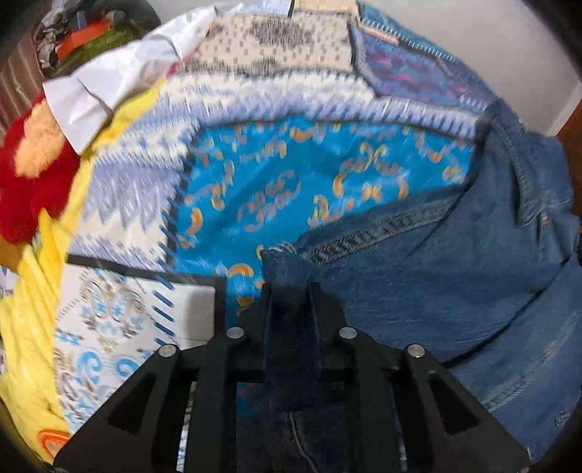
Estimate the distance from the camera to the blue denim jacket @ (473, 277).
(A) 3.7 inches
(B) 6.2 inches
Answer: A
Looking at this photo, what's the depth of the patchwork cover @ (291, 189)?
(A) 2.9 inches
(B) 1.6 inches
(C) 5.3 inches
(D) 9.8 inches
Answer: C
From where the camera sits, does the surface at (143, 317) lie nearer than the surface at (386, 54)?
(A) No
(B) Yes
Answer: B
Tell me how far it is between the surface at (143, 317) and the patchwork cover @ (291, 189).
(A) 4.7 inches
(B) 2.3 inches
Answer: A
